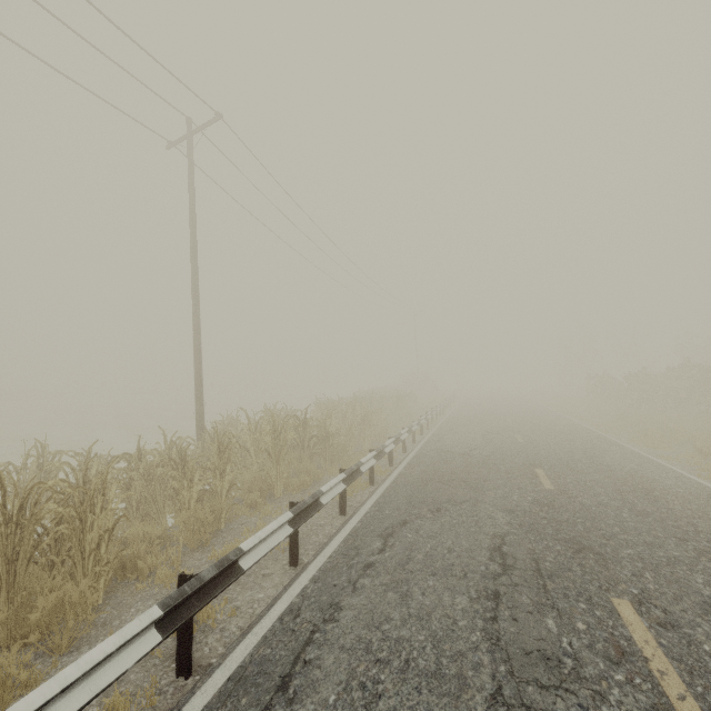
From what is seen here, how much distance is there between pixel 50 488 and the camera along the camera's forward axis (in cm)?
404

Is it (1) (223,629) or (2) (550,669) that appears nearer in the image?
(2) (550,669)

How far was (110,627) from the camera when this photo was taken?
402 centimetres

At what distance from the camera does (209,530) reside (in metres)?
5.92

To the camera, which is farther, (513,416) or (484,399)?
(484,399)

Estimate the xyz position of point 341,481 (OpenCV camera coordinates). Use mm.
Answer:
(-257, 2335, 6582)

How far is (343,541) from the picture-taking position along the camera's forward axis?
18.6 feet

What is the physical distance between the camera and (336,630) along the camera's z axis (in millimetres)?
3623

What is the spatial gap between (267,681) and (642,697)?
300cm

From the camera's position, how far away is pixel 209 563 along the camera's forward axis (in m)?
5.38

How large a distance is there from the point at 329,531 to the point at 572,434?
13.0m

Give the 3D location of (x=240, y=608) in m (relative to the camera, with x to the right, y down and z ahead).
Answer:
(-1.39, 3.05, 4.29)

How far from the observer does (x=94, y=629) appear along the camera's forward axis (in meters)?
3.99

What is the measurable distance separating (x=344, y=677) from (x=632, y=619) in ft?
9.72

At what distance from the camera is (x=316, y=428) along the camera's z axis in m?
11.3

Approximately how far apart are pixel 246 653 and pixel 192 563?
2.46 meters

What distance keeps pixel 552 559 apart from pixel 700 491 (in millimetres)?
5714

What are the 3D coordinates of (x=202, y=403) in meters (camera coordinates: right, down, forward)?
(-5.15, 1.63, 11.98)

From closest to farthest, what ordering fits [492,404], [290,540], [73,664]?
1. [73,664]
2. [290,540]
3. [492,404]

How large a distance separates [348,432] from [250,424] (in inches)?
173

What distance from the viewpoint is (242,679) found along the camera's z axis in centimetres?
309

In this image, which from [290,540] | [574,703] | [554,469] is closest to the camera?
[574,703]

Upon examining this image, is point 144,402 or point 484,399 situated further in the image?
point 144,402
